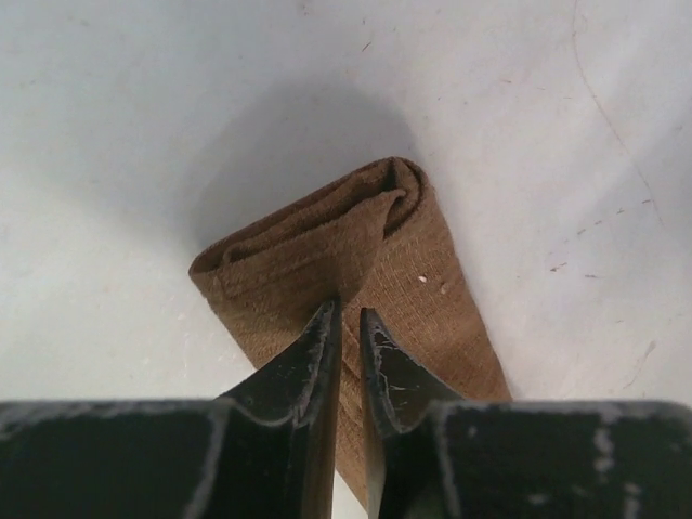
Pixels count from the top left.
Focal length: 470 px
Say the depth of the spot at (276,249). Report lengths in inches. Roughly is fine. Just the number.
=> 6
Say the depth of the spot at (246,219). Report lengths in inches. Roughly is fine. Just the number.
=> 6
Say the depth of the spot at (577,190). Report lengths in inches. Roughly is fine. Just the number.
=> 8
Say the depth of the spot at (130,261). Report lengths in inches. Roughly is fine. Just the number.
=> 6
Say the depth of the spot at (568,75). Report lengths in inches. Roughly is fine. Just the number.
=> 7
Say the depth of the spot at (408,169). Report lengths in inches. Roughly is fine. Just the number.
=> 6
